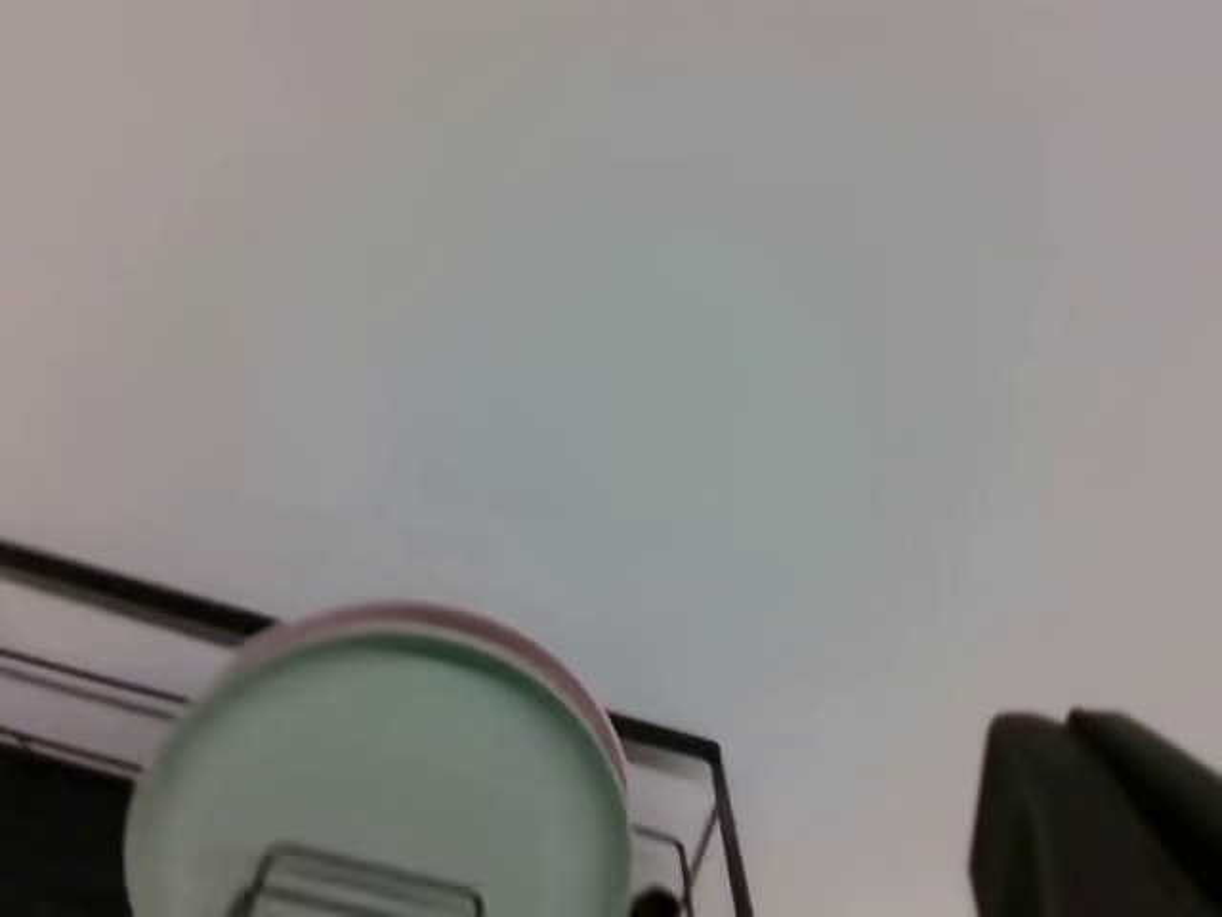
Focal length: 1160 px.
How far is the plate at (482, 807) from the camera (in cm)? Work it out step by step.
Actual size: about 17.7 cm
Edges: (149, 773), (615, 773)
Size in the image = 615 - 149 = 466 px
Distance from the camera = focal length * actual size / size in the image = 1160 * 17.7 / 466 = 44.1 cm
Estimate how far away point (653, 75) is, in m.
0.51
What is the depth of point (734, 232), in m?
0.52
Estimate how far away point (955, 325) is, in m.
0.54
